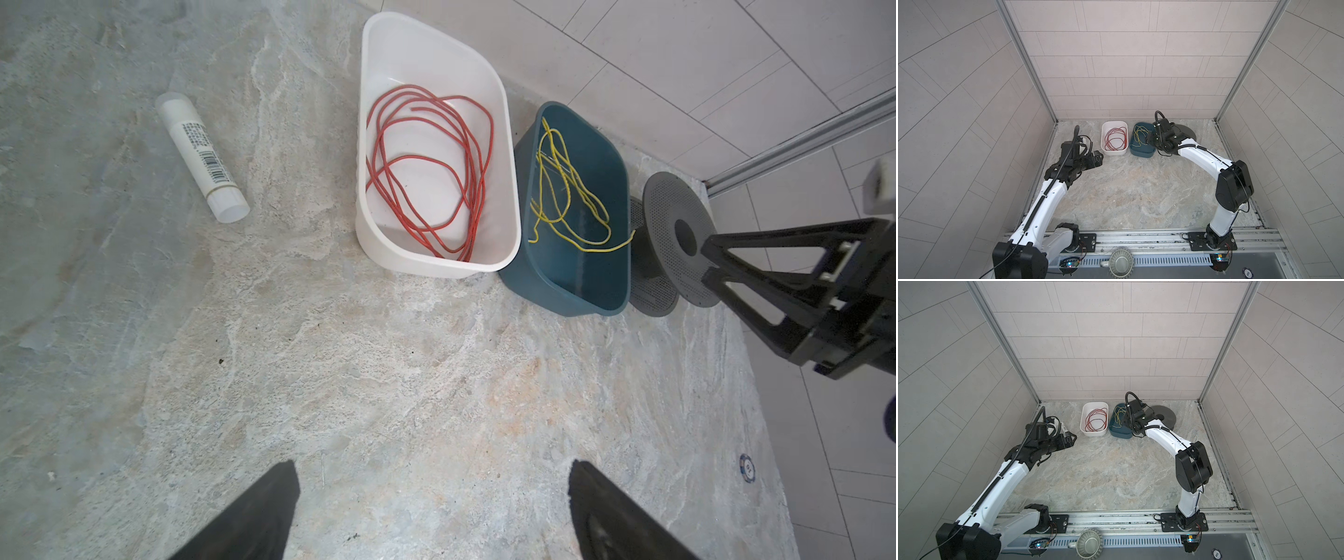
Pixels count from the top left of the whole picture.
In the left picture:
Input: Does the TCP fall short of the white glue stick at pixel (201, 160) after 300 mm along its heading?
[a] No
[b] Yes
Output: [a] No
Input: Which way should the end effector shift to line up with the white glue stick at pixel (201, 160), left or right?
[a] left
[b] right
Output: [a] left
Input: In the wrist camera's image, what's the vertical gap between the white glue stick at pixel (201, 160) and the gripper's pointing direction?
[a] down 69 mm
[b] up 69 mm
Output: [b] up 69 mm
